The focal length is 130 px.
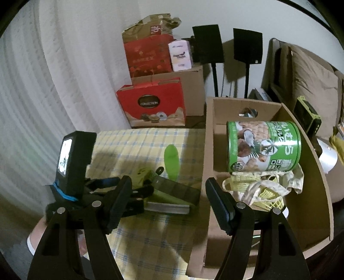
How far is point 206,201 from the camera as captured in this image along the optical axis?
0.456ft

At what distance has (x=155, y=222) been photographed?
0.210 metres

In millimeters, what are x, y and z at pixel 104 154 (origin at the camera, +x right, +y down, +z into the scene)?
(-195, 35, 369)

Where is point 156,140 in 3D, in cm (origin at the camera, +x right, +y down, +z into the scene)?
(-3.2, -0.6, 36.9)

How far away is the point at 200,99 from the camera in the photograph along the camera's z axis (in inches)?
25.45

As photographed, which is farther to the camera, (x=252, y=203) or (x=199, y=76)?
(x=199, y=76)

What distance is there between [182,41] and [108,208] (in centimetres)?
68.2

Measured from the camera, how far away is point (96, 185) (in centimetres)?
20.7

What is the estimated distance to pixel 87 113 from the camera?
0.421m

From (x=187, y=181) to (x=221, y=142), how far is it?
0.447 feet

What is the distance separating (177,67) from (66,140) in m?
0.614

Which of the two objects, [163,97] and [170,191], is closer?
[170,191]

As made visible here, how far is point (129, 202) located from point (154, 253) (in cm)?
12.0

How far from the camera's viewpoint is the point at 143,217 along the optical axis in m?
0.220

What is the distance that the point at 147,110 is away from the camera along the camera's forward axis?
0.654 meters

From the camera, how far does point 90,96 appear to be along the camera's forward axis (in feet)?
1.420

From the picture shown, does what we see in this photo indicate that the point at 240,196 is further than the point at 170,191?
No
